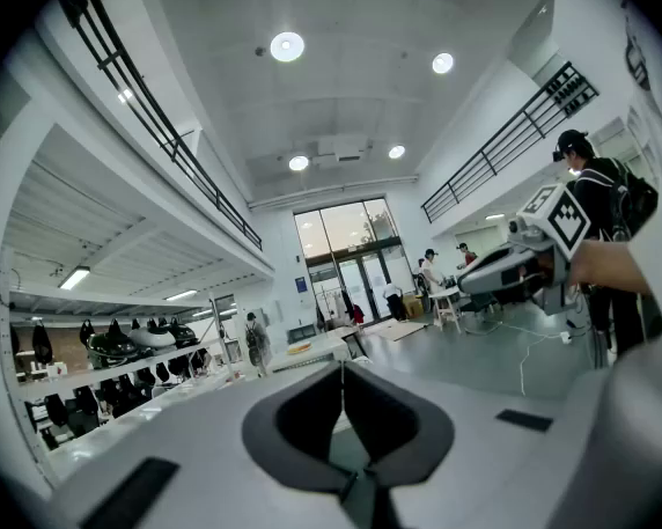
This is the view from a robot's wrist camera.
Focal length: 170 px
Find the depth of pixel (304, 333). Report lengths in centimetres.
Approx. 463.4 centimetres.
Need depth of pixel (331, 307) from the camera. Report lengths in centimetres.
Approx. 497.6 centimetres.
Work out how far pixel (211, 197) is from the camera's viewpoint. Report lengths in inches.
Approx. 102.7 inches.
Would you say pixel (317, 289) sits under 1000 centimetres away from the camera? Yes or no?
Yes.
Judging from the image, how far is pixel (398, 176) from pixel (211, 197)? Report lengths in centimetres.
Approx. 612.4 centimetres.
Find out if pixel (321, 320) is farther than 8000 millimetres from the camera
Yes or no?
No.
